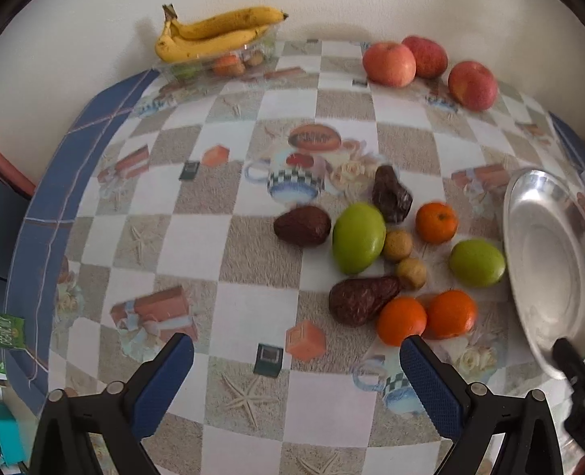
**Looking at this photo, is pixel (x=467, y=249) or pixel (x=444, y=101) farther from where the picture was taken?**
pixel (x=444, y=101)

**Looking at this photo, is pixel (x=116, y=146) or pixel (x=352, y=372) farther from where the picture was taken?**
pixel (x=116, y=146)

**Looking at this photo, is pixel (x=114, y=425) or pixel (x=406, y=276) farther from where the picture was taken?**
pixel (x=406, y=276)

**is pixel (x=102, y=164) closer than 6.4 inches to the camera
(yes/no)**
no

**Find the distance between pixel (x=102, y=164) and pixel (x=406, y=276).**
approx. 16.3 inches

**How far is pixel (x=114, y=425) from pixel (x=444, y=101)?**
approx. 16.9 inches

